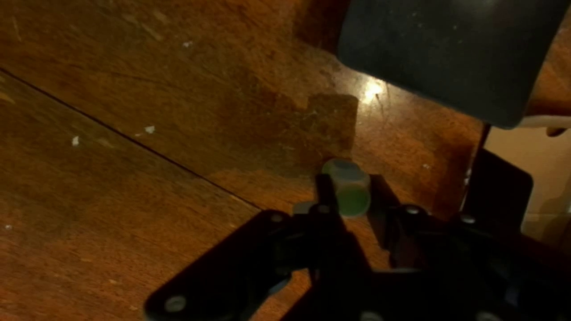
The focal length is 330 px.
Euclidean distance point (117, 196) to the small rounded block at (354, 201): 0.135 m
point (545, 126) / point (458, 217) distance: 0.119 m
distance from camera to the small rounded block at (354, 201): 0.157 m
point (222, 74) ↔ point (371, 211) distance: 0.102 m
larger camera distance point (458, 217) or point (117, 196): point (117, 196)
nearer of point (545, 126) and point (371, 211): point (371, 211)
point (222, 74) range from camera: 0.169 m
